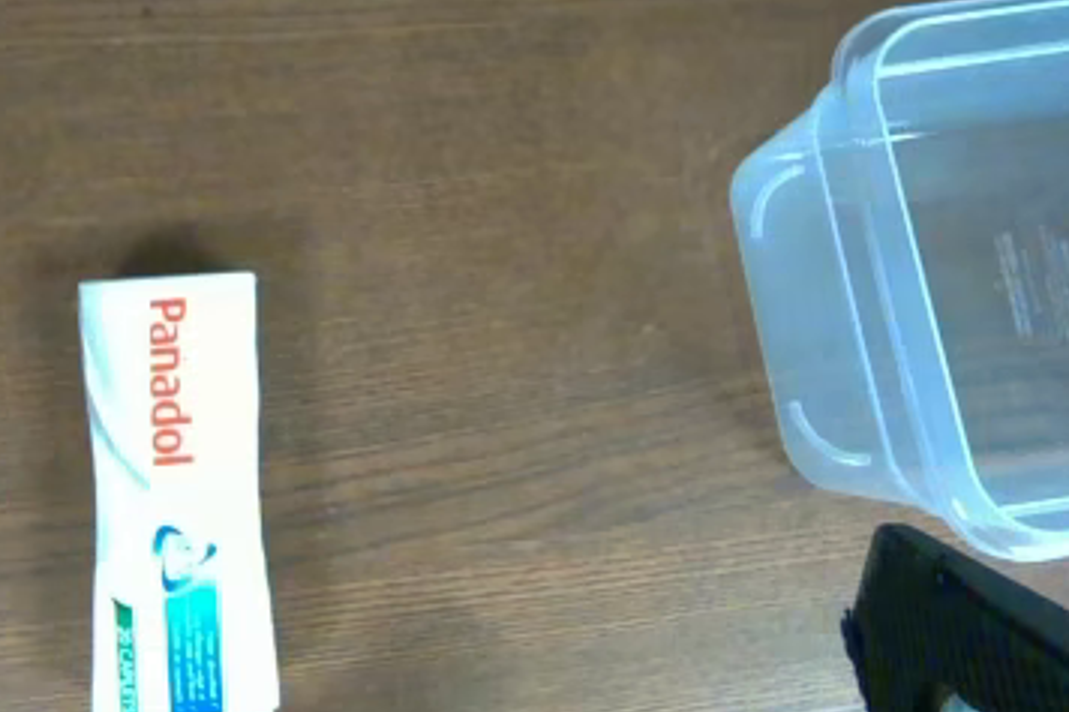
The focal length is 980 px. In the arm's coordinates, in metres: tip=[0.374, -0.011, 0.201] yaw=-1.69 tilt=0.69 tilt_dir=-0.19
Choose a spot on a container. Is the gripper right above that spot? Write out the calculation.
Container: at (1040, 208)
Where the gripper would land: (346, 505)
Error right in the image ≈ 0.240 m
Error up in the image ≈ 0.102 m
Image right, in the arm's axes = (cos(yaw), sin(yaw)) = (cos(-1.69), sin(-1.69)) = (-0.119, -0.993)
Image up, in the arm's axes = (-sin(yaw), cos(yaw)) = (0.993, -0.119)
Move = error right * image right + error up * image up = 0.240 * (-0.119, -0.993) + 0.102 * (0.993, -0.119) = (0.073, -0.250) m
Goal = tip + move = (0.374, -0.011) + (0.073, -0.250) = (0.447, -0.261) m
Distance to move = sqrt(0.073^2 + (-0.250)^2) = 0.260 m
Lined up (within 0.02 m)? 0.260 >= 0.02, so no
